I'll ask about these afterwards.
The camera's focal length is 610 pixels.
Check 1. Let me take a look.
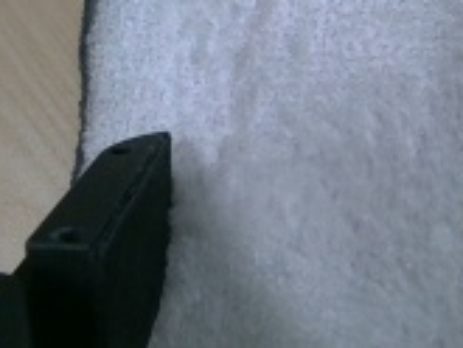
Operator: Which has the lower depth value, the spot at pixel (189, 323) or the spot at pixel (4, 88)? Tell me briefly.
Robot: The spot at pixel (189, 323), it seems.
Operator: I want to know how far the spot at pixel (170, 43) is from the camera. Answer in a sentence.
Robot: That's 11.4cm.
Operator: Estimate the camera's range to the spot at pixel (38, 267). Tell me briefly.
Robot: Looks like 7.0cm.
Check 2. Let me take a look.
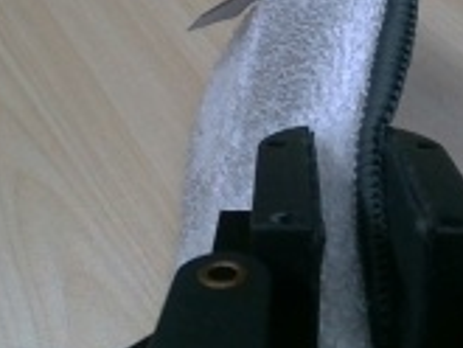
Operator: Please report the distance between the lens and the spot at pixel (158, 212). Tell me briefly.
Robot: 19.1cm, roughly.
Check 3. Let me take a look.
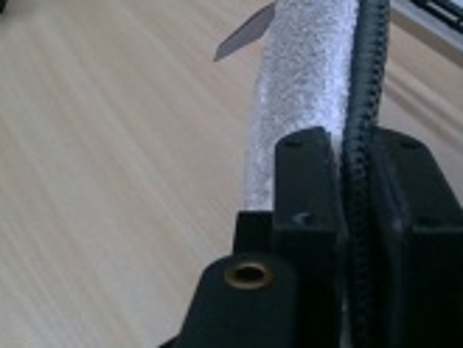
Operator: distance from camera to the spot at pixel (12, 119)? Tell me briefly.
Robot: Around 29.2cm.
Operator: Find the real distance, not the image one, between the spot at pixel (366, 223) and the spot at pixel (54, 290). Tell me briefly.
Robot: Around 17.1cm.
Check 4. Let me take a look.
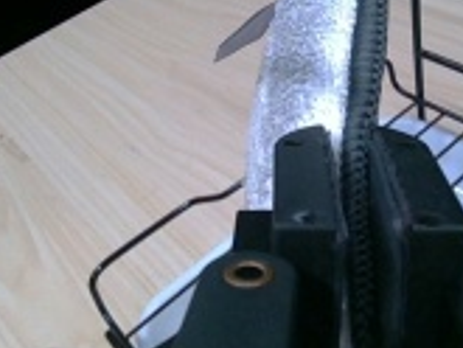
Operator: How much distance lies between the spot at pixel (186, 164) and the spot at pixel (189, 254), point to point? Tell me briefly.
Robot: Straight line: 7.2cm.
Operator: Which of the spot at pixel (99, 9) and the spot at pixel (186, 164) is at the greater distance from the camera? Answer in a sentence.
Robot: The farther one is the spot at pixel (99, 9).
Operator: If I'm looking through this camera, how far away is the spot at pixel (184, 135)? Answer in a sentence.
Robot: I'd estimate 40.6cm.
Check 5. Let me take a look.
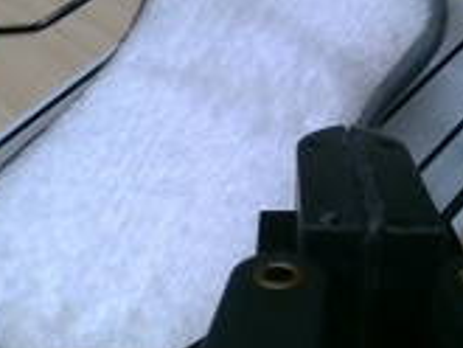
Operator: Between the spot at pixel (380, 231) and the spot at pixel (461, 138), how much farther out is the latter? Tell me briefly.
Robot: Close to 10.1cm.
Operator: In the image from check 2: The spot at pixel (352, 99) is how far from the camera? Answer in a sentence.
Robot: That's 10.2cm.
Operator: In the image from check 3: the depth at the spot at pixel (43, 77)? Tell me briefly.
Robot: Approximately 30.5cm.
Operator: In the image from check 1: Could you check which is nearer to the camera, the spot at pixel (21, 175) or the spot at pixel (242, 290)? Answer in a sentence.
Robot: Pretty sure it's the spot at pixel (242, 290).
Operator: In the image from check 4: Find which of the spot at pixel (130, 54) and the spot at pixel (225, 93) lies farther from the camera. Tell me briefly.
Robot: Looks like the spot at pixel (130, 54).
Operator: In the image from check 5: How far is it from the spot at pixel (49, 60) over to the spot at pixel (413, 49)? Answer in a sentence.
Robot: The distance is about 16.4cm.
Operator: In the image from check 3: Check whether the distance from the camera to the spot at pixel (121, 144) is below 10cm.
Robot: nope
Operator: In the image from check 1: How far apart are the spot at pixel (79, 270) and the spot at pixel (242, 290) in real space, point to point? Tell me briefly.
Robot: approx 2.9cm
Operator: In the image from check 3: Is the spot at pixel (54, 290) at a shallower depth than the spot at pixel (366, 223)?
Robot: nope
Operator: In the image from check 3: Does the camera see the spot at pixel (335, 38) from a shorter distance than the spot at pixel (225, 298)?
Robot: nope
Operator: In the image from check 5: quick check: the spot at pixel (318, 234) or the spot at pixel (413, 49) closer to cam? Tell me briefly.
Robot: Closer: the spot at pixel (318, 234)
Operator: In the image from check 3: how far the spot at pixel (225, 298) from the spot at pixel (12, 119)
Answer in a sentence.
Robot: I'd say 25.0cm.
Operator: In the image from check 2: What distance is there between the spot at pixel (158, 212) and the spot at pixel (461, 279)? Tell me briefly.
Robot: Approximately 13.0cm.
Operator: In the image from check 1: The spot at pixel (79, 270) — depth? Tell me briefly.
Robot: 6.9cm from the camera.
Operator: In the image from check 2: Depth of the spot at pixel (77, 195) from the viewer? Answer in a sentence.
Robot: The depth is 20.2cm.
